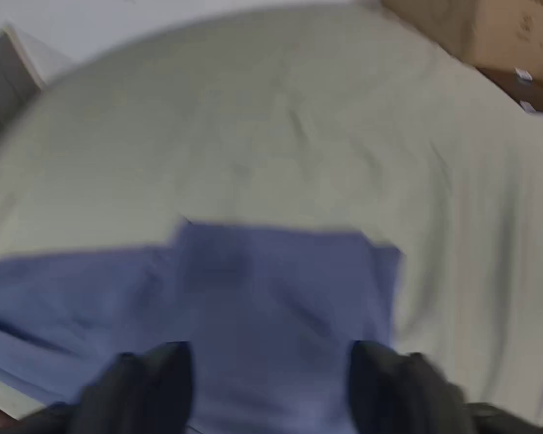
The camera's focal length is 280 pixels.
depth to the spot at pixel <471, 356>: 166 mm
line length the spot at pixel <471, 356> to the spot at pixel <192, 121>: 437 mm
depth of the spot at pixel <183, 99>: 437 mm
